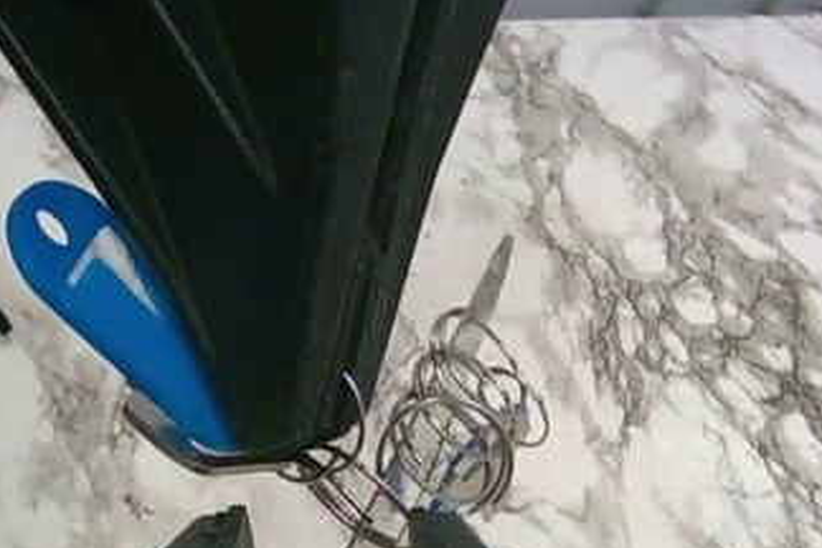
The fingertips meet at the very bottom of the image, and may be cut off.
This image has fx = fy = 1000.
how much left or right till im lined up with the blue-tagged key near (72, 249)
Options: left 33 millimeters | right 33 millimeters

left 33 millimeters

